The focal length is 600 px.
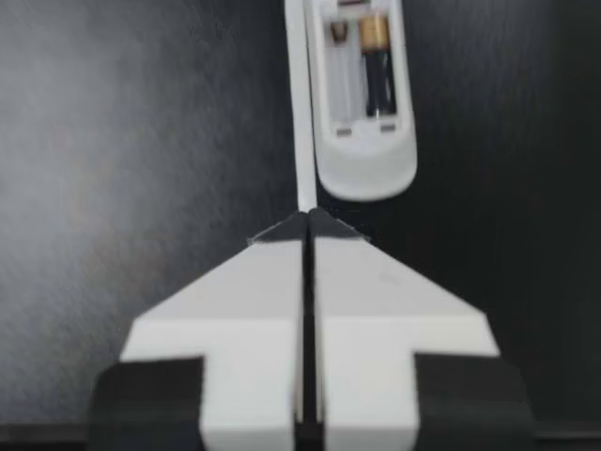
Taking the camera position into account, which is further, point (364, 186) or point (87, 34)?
point (87, 34)

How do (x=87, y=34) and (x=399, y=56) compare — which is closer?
(x=399, y=56)

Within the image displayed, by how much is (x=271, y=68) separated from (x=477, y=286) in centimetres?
14.8

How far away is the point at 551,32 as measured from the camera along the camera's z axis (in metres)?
0.296

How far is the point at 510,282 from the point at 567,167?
2.46 inches

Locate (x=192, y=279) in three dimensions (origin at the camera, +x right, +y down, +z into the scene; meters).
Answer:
(-0.052, 0.022, 0.296)

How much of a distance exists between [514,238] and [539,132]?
0.175ft

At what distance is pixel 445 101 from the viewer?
0.296m

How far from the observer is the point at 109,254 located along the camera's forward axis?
0.298 meters

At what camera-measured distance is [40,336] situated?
298 millimetres

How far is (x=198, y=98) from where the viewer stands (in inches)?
11.91

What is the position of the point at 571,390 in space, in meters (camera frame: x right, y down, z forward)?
(0.130, 0.074, 0.284)

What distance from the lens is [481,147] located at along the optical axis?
293 millimetres

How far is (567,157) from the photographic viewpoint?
290mm

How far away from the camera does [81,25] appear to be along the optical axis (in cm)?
31.0

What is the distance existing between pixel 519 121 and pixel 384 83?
0.238ft

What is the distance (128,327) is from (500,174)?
0.197 meters

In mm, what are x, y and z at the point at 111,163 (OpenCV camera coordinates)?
(-94, -36, 302)

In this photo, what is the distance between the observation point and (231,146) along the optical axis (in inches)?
11.79

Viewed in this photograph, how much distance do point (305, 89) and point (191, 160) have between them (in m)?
0.067
